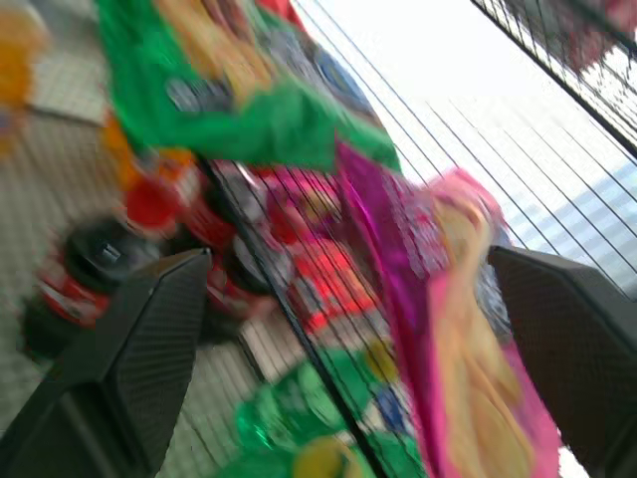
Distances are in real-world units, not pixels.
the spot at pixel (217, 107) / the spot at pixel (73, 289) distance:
146 mm
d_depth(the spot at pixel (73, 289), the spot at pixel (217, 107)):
69 mm
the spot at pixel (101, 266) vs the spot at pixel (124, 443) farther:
the spot at pixel (101, 266)
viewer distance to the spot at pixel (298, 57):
224 mm
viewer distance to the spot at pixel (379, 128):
247 mm
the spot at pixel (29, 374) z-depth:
245 mm
